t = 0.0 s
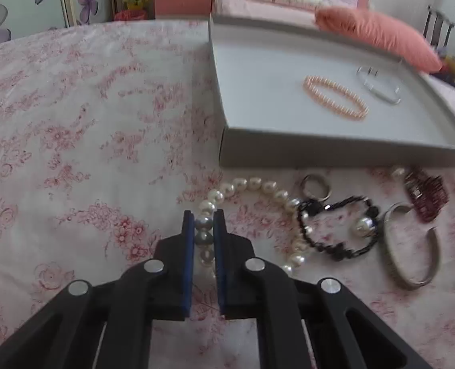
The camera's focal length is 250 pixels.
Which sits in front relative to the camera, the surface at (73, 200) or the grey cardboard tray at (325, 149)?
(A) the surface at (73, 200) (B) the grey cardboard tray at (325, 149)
A
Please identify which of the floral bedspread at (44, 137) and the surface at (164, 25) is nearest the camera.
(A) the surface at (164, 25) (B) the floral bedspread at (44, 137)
B
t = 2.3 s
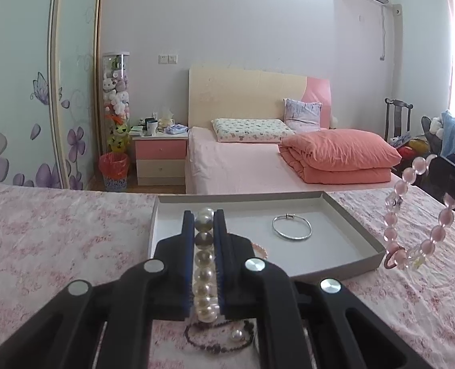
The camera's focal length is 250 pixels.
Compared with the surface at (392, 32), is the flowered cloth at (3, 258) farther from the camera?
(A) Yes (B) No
B
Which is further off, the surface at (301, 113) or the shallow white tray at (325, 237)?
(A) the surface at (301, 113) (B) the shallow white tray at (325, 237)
A
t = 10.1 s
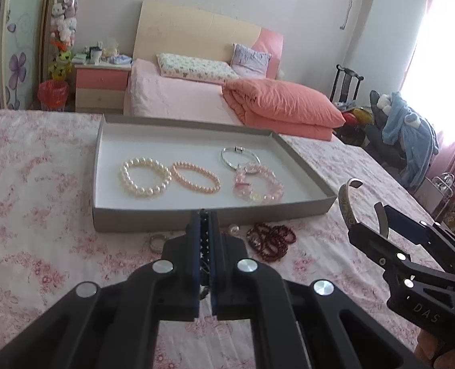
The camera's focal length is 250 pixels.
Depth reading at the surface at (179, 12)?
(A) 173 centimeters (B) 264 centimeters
A
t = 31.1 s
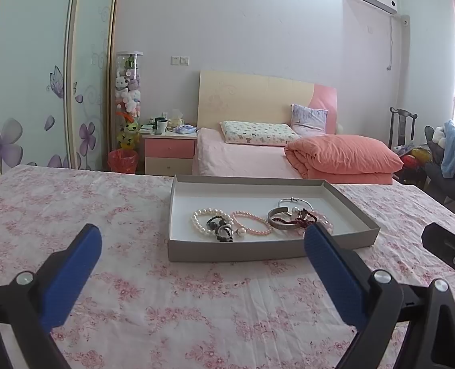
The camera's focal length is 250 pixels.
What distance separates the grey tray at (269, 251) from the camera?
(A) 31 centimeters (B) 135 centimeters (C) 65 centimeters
A
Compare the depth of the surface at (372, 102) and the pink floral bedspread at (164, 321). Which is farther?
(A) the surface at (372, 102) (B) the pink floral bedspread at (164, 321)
A
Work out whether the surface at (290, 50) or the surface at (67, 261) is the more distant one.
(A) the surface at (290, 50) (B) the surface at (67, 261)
A
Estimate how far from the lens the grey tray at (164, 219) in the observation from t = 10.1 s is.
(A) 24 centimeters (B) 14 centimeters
A
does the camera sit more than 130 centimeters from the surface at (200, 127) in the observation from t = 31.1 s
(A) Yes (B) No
A
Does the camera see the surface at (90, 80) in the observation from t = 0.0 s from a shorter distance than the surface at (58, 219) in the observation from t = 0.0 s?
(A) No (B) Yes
A
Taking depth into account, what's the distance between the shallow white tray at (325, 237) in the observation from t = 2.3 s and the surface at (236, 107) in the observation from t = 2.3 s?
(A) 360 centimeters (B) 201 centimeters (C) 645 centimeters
B
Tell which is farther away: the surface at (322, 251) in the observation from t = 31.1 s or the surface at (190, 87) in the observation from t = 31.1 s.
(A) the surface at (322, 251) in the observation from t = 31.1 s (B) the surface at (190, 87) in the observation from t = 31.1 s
B
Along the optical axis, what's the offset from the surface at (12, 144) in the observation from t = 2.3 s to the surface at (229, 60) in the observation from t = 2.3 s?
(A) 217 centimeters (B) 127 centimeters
B
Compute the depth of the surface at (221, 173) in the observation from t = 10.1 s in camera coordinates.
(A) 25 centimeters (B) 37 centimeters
B
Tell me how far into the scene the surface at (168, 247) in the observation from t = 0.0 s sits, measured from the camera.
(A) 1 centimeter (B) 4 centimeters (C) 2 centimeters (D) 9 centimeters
D
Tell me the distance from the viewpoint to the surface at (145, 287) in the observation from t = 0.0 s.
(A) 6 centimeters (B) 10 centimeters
A
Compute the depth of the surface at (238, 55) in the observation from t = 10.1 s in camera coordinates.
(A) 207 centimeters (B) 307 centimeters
A
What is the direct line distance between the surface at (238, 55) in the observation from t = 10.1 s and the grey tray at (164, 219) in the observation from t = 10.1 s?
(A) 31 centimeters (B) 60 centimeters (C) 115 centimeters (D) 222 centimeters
D
